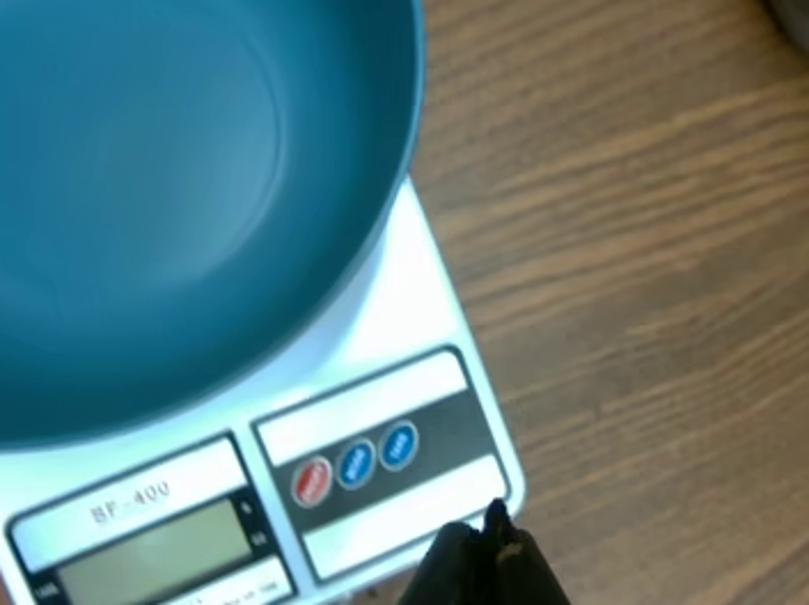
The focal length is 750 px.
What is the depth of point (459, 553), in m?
0.083
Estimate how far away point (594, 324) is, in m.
0.271
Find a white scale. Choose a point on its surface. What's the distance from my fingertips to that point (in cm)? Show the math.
Where the fingertips would meet: pixel (488, 563), depth ≈ 9.5 cm
White scale: pixel (184, 530), depth ≈ 22.2 cm
Ahead = object depth - fingertip depth = 22.2 - 9.5 = 12.7 cm
Right of the fingertips ≈ -9.2 cm
Down from the fingertips ≈ 3.5 cm
Total distance = √(ahead² + right² + down²) = √(12.7² + (-9.2)² + 3.5²) = 16.1 cm
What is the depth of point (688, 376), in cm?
27.5
